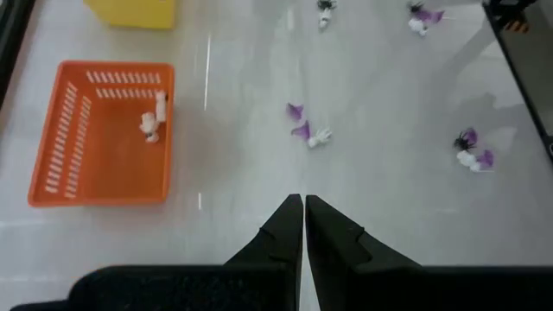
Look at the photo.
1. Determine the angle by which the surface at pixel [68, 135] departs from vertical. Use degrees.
9 deg
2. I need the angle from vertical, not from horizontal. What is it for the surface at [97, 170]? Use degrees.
88 deg
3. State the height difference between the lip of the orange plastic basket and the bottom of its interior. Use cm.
5.5 cm
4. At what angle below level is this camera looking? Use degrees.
67 deg
